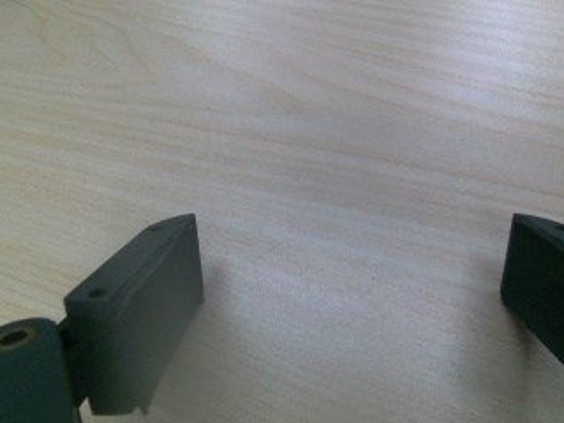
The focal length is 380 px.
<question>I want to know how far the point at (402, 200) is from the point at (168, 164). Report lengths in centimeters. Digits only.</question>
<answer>7.7</answer>
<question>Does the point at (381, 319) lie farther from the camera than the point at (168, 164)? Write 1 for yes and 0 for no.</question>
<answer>0</answer>
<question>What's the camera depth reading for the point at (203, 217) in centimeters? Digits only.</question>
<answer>12.0</answer>
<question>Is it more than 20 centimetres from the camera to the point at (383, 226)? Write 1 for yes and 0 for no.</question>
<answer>0</answer>
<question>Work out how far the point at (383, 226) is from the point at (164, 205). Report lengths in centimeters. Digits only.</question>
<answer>6.8</answer>
